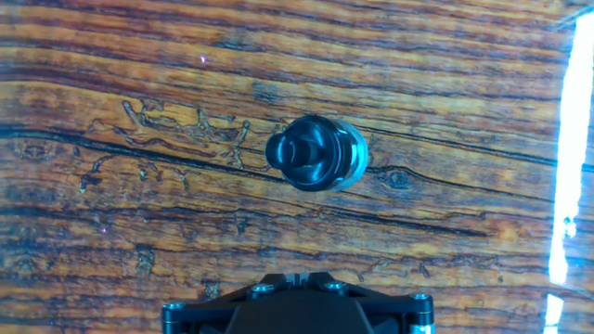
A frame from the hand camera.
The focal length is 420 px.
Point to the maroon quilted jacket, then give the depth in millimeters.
I can't spot any maroon quilted jacket.
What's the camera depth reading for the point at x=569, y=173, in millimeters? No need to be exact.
~478 mm.
